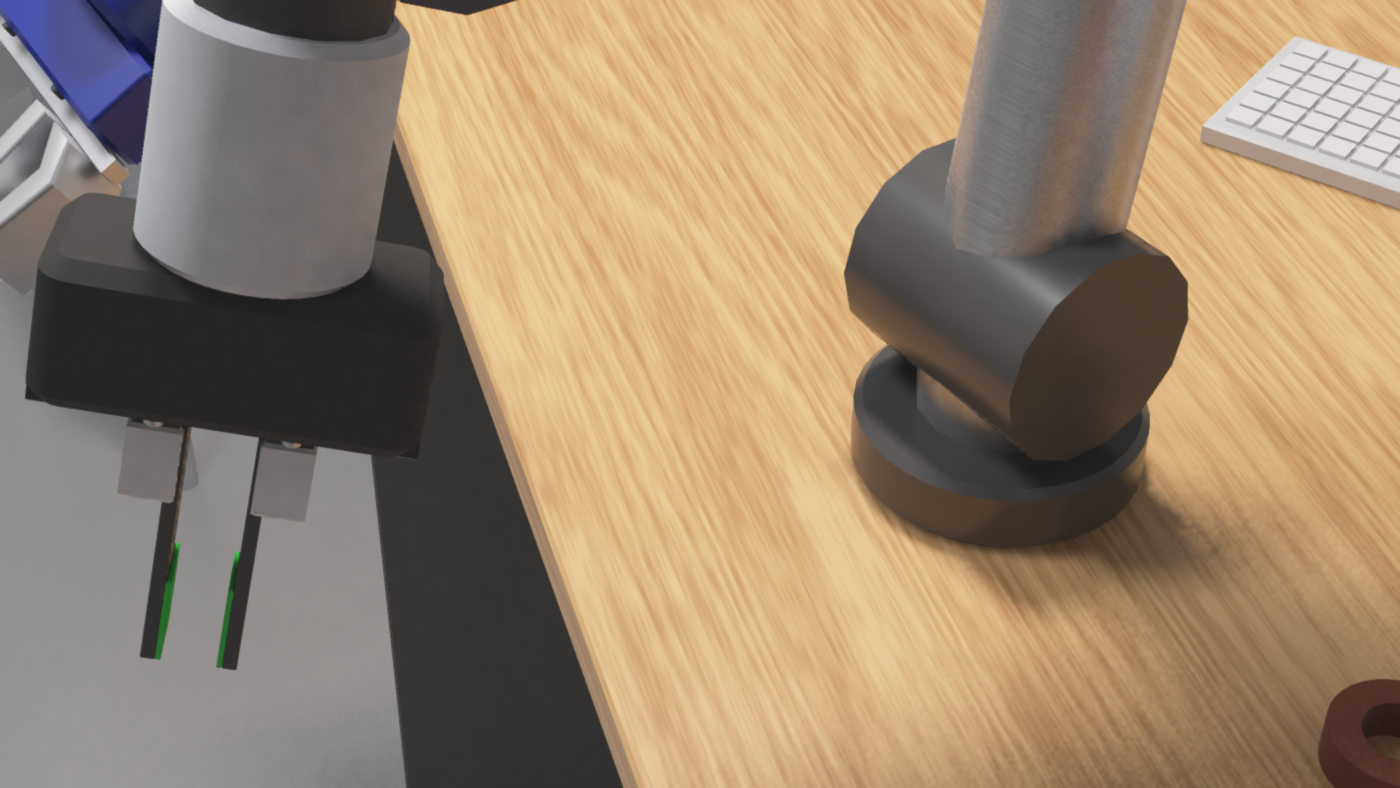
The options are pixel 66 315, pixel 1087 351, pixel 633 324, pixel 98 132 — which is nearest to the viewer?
pixel 66 315

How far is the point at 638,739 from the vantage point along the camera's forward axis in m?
0.92

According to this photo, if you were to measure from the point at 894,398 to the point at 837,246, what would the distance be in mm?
182

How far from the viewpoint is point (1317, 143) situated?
126.1 cm

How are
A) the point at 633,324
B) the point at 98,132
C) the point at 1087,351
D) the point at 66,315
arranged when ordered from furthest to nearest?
1. the point at 633,324
2. the point at 1087,351
3. the point at 98,132
4. the point at 66,315

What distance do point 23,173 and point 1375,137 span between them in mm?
857

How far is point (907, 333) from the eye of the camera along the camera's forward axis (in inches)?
39.14

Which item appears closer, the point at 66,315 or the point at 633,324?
the point at 66,315

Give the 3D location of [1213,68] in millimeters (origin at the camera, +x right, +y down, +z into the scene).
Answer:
(314, -199, 1359)

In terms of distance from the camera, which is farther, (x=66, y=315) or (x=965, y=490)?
(x=965, y=490)

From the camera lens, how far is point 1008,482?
3.261 feet

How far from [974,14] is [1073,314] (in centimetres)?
51.5

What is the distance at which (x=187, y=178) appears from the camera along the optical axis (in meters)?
0.52

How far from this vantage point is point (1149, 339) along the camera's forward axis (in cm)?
98.3

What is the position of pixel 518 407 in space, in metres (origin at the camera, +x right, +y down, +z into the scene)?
(-0.089, 0.007, 1.089)

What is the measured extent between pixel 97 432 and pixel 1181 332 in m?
1.72

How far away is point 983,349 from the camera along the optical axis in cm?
95.2

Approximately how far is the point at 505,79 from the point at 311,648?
3.293ft

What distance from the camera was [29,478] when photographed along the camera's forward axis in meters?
2.40

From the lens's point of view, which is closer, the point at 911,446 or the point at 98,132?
the point at 98,132

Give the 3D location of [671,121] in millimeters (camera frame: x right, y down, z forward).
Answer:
(-17, -160, 1303)

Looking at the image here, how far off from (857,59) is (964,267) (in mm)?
429

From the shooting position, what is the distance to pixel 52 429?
8.094ft
